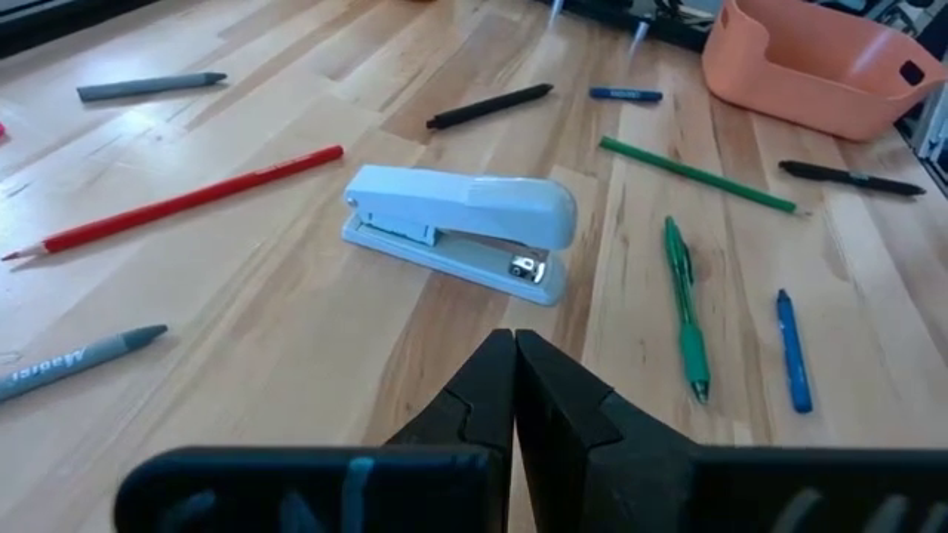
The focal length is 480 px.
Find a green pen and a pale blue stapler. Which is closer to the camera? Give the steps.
Green pen: at (685, 302), depth: about 27.5 cm
Pale blue stapler: at (461, 222), depth: about 23.8 cm
Comparison: 23.8 < 27.5
Answer: pale blue stapler
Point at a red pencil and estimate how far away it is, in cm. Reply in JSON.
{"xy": [179, 200], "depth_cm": 25.3}
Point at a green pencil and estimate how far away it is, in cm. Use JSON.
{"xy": [704, 176], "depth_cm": 37.6}
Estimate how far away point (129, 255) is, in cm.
22.8
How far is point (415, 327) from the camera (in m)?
0.232
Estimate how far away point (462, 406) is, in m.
0.069
